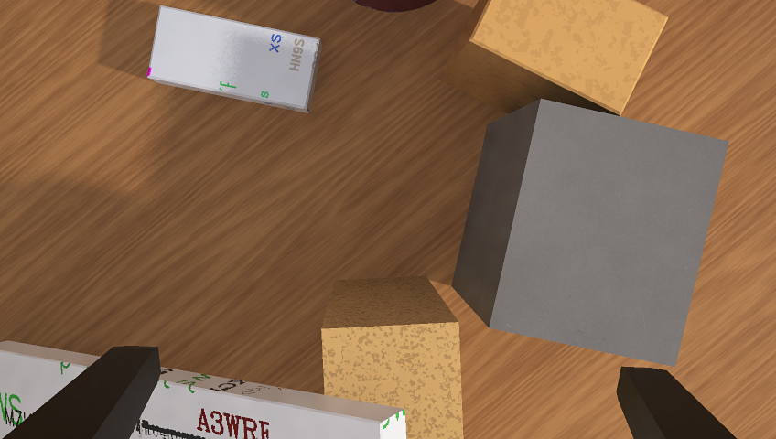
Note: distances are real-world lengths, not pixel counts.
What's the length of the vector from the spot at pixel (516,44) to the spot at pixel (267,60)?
Around 9.8 centimeters.
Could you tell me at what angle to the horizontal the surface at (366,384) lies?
Around 0°.
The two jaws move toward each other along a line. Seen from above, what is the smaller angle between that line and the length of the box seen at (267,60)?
Around 9°.
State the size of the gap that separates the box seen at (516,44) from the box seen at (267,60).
Around 4.8 centimeters.
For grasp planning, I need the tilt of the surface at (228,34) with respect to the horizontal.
Around 0°.
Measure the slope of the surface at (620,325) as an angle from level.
Around 0°.
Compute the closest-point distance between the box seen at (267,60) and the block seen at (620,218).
Around 7.0 centimeters.
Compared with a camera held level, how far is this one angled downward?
Around 86°.
